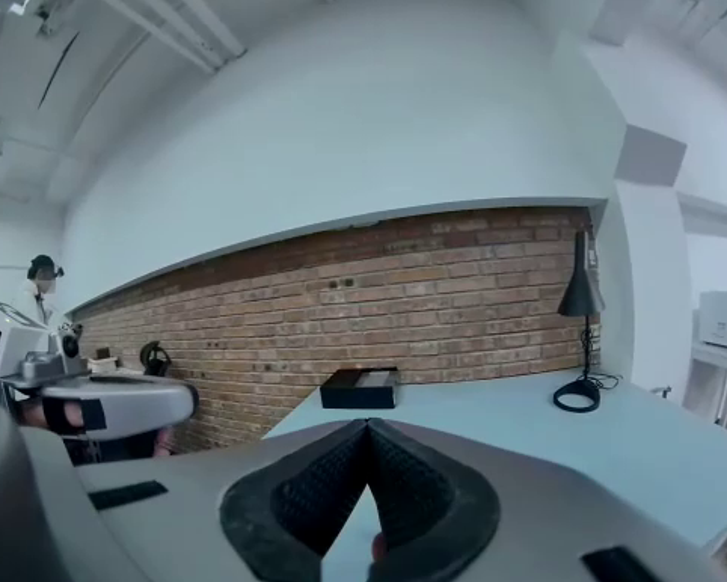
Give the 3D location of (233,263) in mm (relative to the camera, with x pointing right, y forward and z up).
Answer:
(-686, 1105, 154)

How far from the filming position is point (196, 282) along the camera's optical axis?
1171 mm

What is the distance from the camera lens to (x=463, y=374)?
2.738ft

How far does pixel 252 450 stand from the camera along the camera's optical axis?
0.063 metres

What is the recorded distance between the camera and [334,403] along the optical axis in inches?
28.67

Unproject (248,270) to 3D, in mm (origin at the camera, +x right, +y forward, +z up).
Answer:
(-581, 1079, 108)

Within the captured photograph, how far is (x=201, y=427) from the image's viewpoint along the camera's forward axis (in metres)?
1.164

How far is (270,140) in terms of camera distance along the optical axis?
917mm

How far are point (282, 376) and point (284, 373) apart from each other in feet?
0.064

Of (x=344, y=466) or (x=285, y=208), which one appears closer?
(x=344, y=466)

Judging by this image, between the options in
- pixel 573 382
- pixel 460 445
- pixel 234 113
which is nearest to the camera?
pixel 460 445

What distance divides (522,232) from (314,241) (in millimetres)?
883

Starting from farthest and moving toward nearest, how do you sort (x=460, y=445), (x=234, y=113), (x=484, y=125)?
(x=234, y=113) → (x=484, y=125) → (x=460, y=445)

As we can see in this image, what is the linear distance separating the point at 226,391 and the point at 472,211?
1.526 m

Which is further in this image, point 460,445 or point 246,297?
point 246,297

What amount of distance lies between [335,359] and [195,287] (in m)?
0.958

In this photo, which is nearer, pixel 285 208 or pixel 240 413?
pixel 285 208

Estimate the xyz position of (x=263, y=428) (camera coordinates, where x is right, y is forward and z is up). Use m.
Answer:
(-0.548, 1.044, -0.739)

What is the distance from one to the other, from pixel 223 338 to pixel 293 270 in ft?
1.862

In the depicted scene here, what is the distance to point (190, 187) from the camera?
1.036 meters

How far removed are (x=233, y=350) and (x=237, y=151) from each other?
1.023 m

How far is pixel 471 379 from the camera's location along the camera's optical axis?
32.52 inches

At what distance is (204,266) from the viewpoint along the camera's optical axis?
1158 mm
